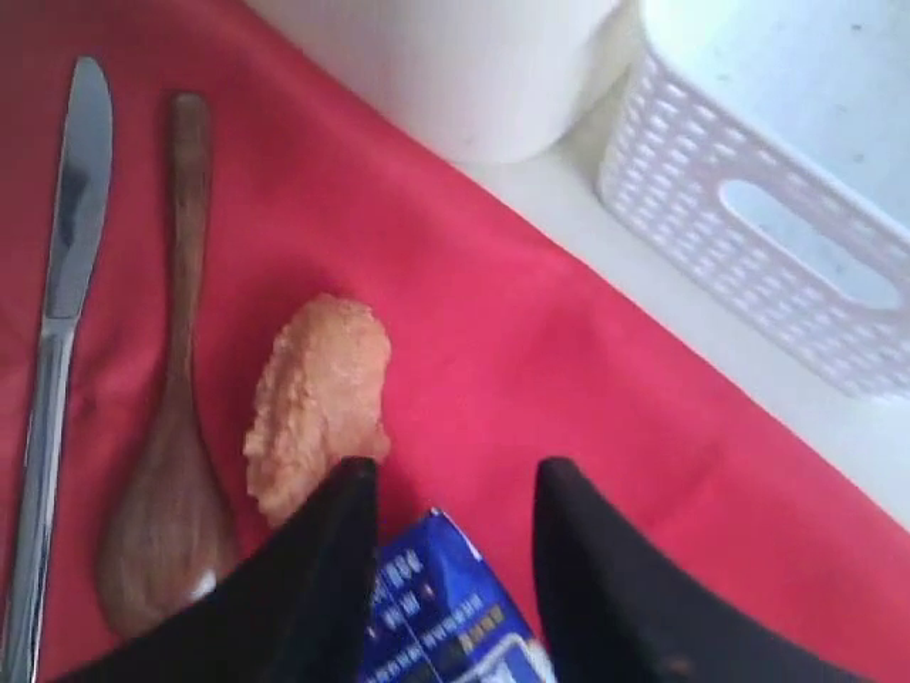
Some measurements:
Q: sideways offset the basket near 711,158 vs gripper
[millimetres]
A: right: 72 mm
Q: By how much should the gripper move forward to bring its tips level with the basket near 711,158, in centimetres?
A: 9.2 cm
